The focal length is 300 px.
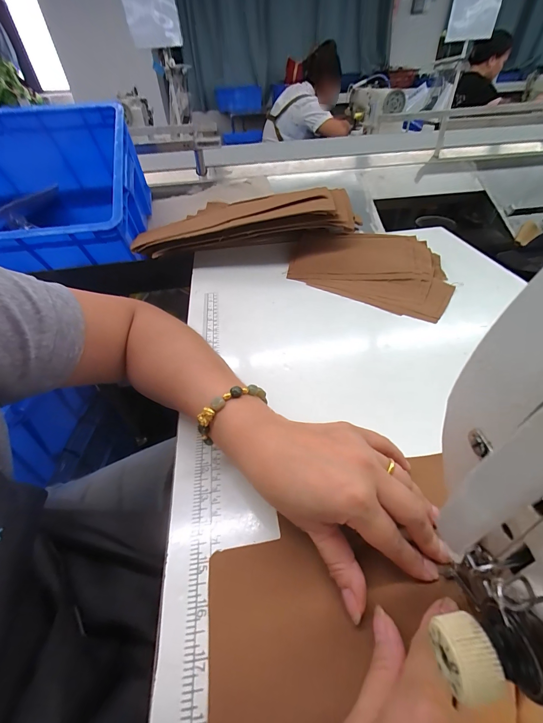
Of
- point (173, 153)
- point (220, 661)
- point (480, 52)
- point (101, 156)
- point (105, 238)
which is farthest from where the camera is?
point (480, 52)

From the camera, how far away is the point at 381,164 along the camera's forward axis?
2.916ft

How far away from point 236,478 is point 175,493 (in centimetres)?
5.3

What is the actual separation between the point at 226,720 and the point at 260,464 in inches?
5.33

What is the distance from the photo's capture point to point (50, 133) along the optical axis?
65.2 cm

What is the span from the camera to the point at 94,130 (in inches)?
25.97

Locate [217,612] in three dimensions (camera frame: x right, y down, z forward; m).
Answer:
(-0.036, 0.168, 0.199)

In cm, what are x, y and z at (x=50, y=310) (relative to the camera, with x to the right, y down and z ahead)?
(-18.8, -4.4, 25.5)

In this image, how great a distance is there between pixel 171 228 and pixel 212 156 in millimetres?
781

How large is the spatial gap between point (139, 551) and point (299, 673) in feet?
0.81

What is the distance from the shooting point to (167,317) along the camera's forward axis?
0.34 meters

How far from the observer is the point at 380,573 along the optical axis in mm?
206

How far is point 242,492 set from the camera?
0.26 meters

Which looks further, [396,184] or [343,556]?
[396,184]

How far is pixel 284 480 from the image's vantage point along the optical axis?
0.20 m

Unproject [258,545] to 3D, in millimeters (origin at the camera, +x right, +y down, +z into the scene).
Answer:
(-10, 139, 226)

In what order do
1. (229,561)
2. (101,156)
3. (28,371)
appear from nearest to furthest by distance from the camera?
(229,561), (28,371), (101,156)

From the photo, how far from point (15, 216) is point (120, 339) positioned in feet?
2.01

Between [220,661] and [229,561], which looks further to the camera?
[229,561]

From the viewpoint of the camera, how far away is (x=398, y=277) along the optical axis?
48.0 centimetres

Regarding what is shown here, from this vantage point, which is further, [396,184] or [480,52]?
[480,52]

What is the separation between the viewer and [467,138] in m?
1.00

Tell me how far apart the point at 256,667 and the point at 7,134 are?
3.241ft
